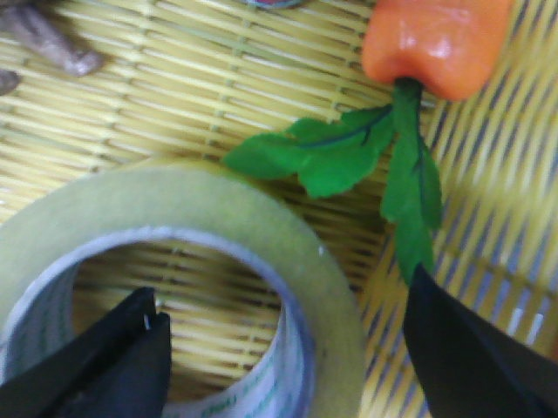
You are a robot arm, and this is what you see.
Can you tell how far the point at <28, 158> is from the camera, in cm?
15.3 cm.
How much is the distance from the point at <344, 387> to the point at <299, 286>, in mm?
About 34 mm, straight-line.
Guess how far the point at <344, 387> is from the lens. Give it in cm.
12.3 cm, roughly.
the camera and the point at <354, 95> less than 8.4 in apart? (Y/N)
Y.
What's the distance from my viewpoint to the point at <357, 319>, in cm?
The point at <357, 319> sits about 12.1 cm away.
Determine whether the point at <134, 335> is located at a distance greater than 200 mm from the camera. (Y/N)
N.
